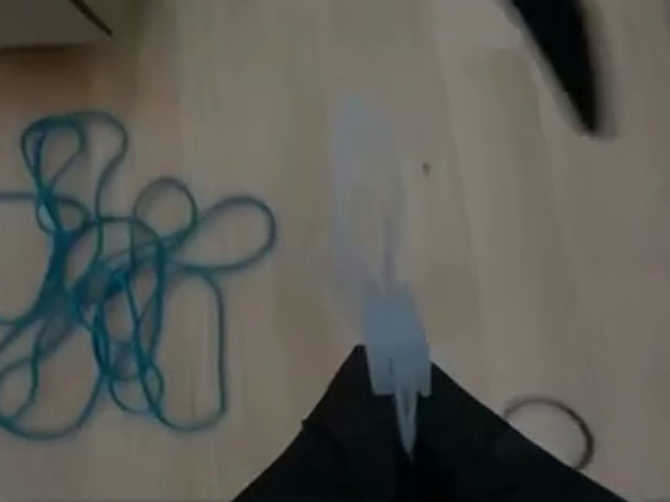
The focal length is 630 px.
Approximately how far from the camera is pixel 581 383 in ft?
0.89

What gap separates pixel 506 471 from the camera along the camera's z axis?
0.210 ft

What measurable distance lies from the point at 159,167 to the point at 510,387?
7.41 inches

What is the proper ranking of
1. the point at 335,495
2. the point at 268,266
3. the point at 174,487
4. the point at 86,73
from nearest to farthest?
the point at 335,495 → the point at 174,487 → the point at 268,266 → the point at 86,73

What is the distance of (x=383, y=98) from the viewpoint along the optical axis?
0.31 meters

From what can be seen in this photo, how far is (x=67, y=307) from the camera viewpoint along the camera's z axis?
11.01 inches

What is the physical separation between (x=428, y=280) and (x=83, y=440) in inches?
6.45

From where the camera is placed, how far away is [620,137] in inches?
11.82

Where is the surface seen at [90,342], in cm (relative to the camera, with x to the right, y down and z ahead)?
(-10.7, 4.0, 27.6)

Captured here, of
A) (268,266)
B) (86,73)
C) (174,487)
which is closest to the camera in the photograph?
(174,487)

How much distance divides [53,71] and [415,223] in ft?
0.63

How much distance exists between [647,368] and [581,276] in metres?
0.05

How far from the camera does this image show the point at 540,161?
29.8cm

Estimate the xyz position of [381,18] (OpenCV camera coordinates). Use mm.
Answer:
(24, -117, 319)

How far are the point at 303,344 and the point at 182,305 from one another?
57mm

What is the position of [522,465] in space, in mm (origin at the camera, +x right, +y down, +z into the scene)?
(19, 22, 65)

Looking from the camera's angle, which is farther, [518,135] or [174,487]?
[518,135]

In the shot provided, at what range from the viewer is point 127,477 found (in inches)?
10.29

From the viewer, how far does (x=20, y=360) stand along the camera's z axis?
0.27m

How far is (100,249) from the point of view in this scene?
28.7cm

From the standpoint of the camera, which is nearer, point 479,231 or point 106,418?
point 106,418

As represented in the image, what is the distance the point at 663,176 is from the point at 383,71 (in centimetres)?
14.1

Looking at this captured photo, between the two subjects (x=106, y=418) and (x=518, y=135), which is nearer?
(x=106, y=418)
